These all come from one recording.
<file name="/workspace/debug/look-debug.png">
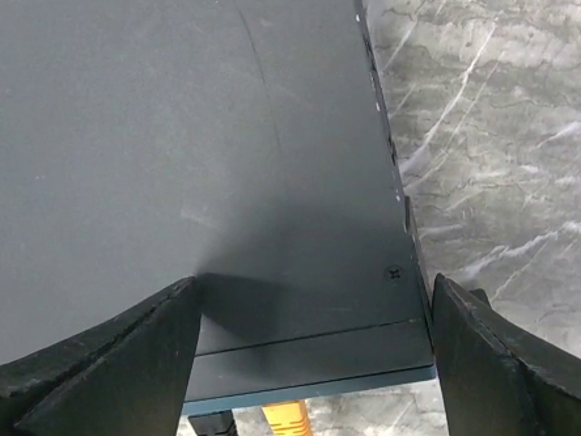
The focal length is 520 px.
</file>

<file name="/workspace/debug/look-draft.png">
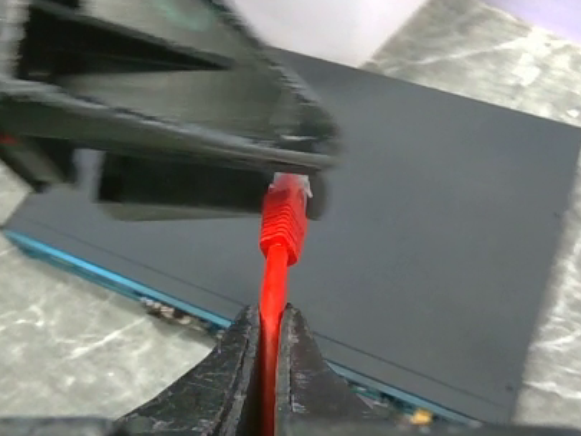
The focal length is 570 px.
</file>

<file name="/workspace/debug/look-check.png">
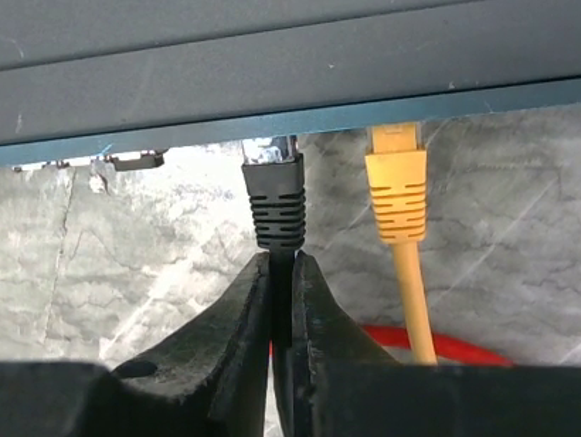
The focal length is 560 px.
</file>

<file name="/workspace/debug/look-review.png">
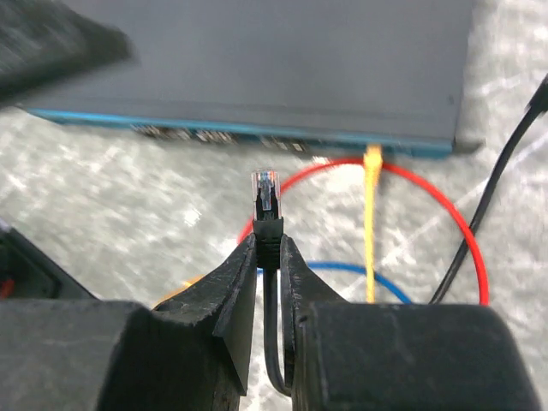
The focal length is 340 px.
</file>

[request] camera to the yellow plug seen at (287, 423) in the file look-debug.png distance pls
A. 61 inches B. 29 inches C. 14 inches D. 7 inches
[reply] D. 7 inches
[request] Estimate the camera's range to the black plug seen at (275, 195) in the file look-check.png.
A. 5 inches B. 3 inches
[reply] A. 5 inches
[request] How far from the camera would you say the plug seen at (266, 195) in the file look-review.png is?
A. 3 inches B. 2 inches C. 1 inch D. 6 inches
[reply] D. 6 inches
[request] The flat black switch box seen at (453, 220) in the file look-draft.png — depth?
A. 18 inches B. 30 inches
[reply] A. 18 inches
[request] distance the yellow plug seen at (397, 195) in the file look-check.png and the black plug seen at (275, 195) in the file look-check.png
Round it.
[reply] 1 inch
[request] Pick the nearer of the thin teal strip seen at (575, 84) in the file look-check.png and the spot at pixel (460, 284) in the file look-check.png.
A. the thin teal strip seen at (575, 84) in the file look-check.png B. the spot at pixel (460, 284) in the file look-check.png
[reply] A. the thin teal strip seen at (575, 84) in the file look-check.png
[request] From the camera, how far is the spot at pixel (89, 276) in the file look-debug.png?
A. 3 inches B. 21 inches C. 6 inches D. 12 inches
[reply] C. 6 inches
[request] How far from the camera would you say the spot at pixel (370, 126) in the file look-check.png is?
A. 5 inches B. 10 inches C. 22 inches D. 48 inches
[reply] A. 5 inches
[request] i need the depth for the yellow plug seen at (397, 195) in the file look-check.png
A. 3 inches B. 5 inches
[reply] B. 5 inches
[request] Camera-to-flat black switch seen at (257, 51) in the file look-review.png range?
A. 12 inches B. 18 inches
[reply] A. 12 inches
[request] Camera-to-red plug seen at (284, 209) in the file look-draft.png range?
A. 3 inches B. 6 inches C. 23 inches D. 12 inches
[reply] B. 6 inches
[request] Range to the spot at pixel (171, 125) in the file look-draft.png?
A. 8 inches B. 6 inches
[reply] B. 6 inches
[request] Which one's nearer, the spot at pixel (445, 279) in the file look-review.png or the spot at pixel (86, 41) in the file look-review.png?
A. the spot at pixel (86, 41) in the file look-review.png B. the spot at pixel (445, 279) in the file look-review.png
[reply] A. the spot at pixel (86, 41) in the file look-review.png
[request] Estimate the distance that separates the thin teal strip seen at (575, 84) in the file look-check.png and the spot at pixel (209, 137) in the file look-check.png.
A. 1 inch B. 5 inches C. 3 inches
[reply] C. 3 inches
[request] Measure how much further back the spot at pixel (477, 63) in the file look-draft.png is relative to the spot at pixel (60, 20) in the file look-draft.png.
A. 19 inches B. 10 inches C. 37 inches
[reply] A. 19 inches
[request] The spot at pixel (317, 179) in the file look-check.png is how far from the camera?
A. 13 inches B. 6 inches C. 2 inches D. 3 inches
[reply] B. 6 inches
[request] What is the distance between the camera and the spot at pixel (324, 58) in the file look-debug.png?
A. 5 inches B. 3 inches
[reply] A. 5 inches
